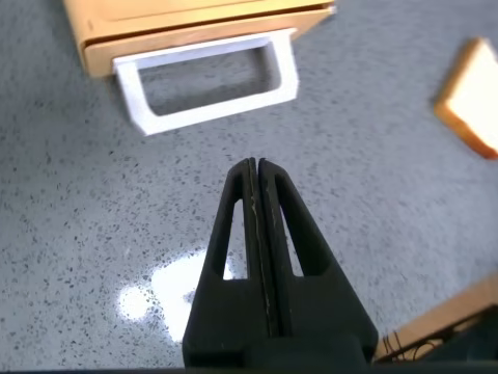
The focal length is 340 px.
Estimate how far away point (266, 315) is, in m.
0.07
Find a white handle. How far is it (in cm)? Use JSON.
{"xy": [153, 124], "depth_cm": 25.4}
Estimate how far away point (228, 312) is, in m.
0.07
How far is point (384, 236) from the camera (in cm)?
38.3
